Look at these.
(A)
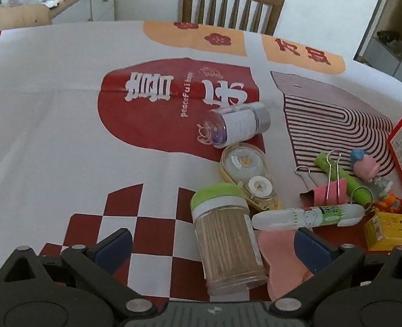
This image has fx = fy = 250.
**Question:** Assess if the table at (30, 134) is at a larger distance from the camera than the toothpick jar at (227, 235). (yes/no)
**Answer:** yes

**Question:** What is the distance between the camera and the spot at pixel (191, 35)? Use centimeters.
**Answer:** 46 cm

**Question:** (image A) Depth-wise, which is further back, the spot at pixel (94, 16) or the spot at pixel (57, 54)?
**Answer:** the spot at pixel (94, 16)

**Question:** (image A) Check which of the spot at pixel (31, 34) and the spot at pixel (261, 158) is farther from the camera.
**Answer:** the spot at pixel (31, 34)

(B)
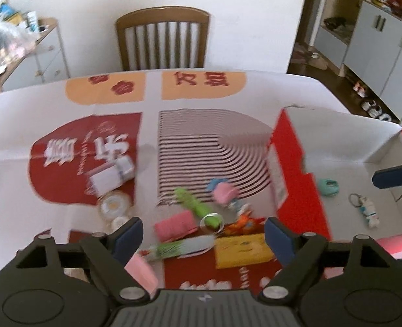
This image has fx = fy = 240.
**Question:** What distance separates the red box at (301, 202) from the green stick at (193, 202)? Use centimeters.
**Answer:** 15 cm

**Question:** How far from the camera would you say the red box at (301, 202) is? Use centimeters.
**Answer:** 27 cm

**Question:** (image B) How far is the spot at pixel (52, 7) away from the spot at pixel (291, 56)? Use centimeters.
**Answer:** 245 cm

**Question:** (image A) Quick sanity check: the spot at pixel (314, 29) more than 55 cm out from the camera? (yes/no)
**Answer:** yes

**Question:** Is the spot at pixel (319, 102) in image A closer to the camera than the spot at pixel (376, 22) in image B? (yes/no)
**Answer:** yes

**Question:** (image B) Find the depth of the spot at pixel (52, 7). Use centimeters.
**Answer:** 85 cm

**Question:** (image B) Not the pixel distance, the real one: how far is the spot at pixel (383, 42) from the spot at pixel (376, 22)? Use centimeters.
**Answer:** 22 cm

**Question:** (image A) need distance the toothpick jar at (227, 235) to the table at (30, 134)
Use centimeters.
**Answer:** 26 cm

